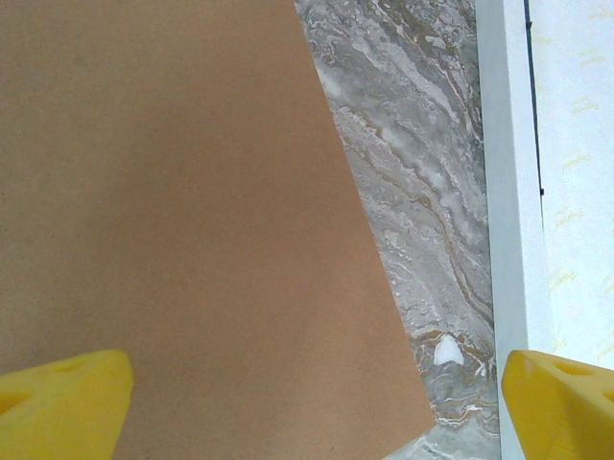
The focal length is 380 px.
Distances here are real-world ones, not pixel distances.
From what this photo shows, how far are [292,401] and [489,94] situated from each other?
232 mm

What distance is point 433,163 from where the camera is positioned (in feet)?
0.784

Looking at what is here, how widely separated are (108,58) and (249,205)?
0.098 metres

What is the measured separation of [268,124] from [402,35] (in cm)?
11.7

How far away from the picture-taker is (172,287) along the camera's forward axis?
0.176 meters

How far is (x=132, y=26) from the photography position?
18.7 centimetres

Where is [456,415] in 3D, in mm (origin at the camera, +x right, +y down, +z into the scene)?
(84, 108, 218)

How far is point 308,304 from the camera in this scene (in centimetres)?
19.7

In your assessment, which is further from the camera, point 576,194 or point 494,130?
point 576,194

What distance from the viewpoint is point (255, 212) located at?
0.195 metres

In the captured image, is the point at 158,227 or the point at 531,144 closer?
the point at 158,227

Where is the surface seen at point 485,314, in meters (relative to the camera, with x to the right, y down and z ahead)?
(0.110, 0.053, 0.236)

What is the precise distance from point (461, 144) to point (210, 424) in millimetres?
222

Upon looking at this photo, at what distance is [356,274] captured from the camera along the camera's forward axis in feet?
0.685

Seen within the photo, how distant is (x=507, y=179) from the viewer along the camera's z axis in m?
0.238

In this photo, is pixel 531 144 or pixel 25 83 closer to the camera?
pixel 25 83

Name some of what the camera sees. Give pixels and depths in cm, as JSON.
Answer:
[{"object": "small white chip", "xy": [447, 351], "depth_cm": 22.2}, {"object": "board", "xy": [192, 192], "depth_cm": 18.5}]

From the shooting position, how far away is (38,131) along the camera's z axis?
0.546 feet
